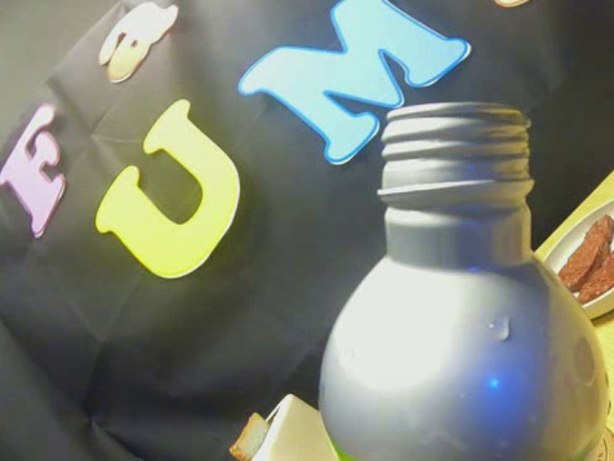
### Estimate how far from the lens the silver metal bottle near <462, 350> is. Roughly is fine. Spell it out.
sixty-five millimetres

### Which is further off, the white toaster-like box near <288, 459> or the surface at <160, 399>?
the surface at <160, 399>

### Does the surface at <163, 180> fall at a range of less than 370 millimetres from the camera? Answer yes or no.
no

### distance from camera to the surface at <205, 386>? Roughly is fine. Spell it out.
seven hundred eighty-two millimetres

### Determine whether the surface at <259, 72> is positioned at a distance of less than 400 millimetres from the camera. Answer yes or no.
no

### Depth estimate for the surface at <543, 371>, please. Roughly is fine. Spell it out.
sixty-one millimetres

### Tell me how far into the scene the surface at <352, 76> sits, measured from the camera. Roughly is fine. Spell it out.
seven hundred eleven millimetres

